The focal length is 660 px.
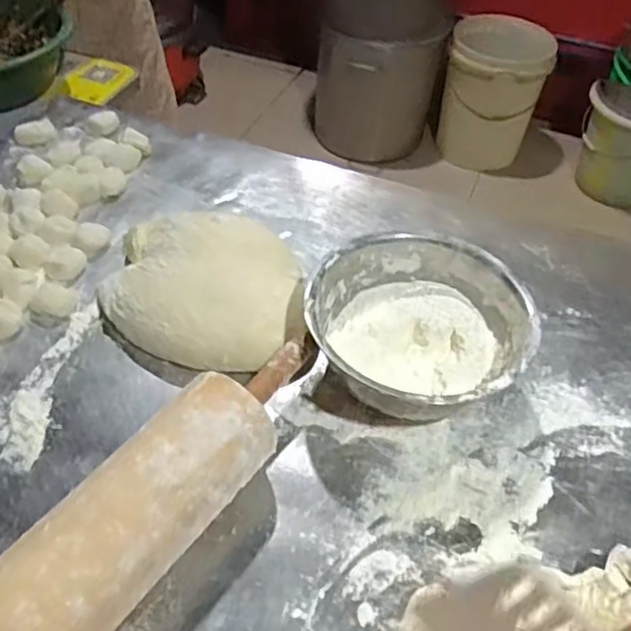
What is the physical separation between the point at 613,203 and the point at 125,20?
4.218 feet

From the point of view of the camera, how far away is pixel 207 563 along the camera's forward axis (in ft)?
1.542

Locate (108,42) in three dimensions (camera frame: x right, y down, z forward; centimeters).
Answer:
(-29.4, -38.6, 94.0)

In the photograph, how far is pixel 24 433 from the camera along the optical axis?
514 millimetres

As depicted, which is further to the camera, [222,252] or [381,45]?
[381,45]

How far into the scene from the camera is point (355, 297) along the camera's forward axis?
0.600 metres

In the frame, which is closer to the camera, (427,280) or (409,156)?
(427,280)

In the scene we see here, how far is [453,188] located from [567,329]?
1185 millimetres

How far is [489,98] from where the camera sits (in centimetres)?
158.4

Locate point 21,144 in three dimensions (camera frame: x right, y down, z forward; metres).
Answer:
(-0.306, -0.178, 0.692)

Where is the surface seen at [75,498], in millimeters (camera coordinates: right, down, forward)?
(-149, 114, 414)

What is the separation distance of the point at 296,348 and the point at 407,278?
0.468 feet

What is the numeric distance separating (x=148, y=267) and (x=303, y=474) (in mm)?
226

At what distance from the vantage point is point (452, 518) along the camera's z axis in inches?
19.75

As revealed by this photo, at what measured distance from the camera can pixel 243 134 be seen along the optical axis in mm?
1834

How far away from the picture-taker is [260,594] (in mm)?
459

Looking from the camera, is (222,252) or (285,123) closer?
(222,252)

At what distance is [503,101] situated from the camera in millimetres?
1588

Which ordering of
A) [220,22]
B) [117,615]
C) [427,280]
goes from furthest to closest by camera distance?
[220,22] > [427,280] > [117,615]

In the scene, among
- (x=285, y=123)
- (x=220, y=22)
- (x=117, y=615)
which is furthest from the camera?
(x=285, y=123)

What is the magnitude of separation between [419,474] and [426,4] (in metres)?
1.215

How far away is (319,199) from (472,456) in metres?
0.324

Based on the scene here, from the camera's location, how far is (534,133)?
1.680 metres
